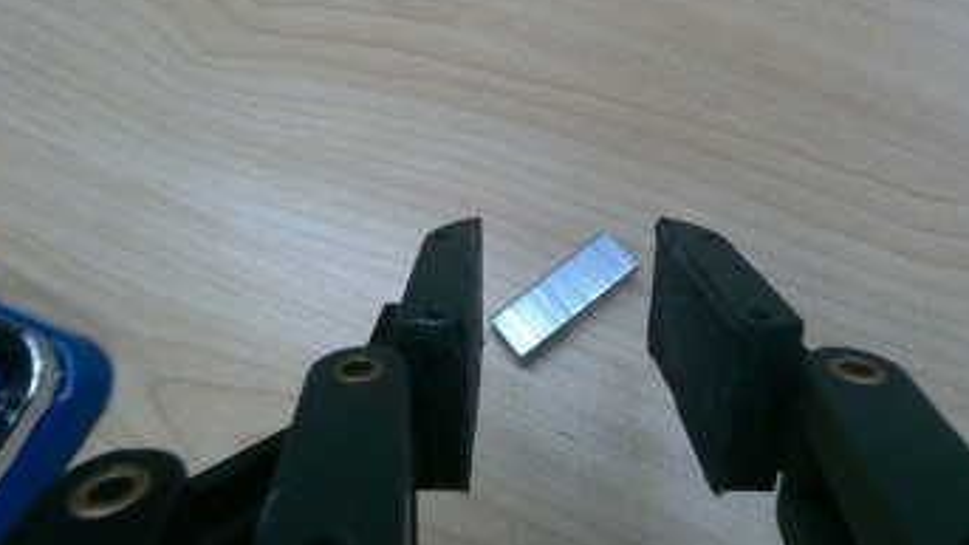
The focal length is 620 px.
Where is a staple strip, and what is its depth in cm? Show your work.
Position in the image: (566, 297)
Edge pixels: (507, 342), (619, 247)
Span in the image = √((619 - 507)² + (342 - 247)²) = 147 px
Real span ≈ 3.5 cm
Depth = focal length × real span / span in the image = 620 × 3.5 / 147 = 14.8 cm
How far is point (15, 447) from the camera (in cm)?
13.1
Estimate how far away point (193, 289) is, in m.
0.16
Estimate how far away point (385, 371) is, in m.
0.07
